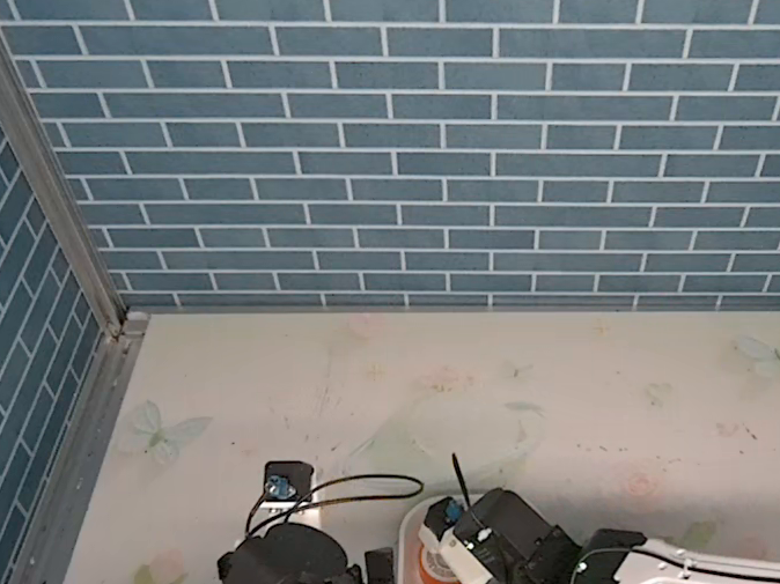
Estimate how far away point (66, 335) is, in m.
1.156
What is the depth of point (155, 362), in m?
1.189
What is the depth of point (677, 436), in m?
1.108
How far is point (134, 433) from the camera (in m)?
1.104
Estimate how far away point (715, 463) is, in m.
1.094
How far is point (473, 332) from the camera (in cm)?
122.9
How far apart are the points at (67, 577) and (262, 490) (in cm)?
49.1
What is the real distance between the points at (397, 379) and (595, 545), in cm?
54.2
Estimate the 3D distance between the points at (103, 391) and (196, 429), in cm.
18.1
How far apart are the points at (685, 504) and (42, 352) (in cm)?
83.2
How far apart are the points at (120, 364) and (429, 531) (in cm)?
62.0
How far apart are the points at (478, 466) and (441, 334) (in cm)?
24.1
